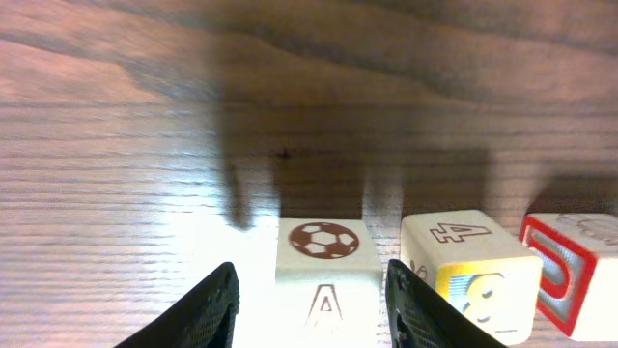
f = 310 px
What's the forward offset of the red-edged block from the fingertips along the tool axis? Close to 0.6 centimeters.
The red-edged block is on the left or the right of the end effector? For the red-edged block, it's right.
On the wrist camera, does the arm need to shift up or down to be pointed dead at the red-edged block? Shift up.
